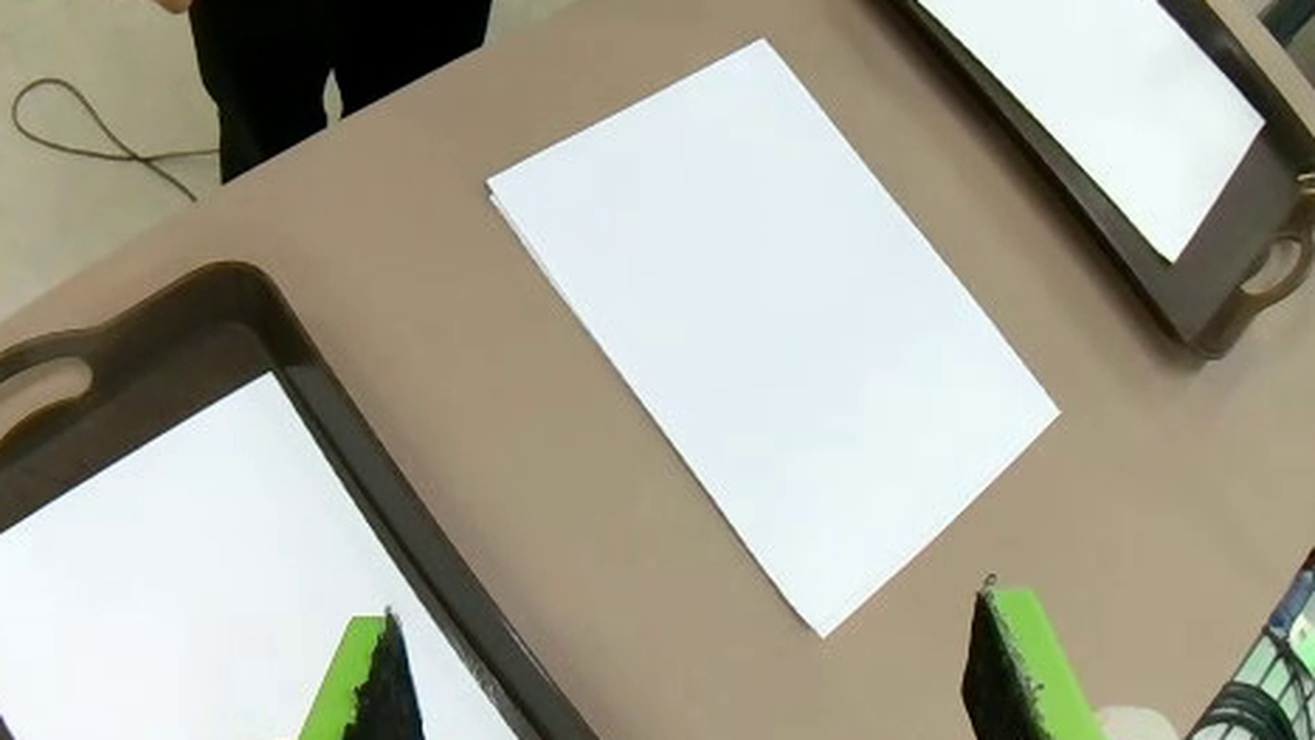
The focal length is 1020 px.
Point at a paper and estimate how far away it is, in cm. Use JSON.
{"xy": [792, 333], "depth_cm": 56.3}
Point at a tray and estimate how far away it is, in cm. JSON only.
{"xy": [1248, 254], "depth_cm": 66.5}
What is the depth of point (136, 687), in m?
0.416
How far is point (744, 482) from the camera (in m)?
0.526
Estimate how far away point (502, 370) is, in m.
0.519
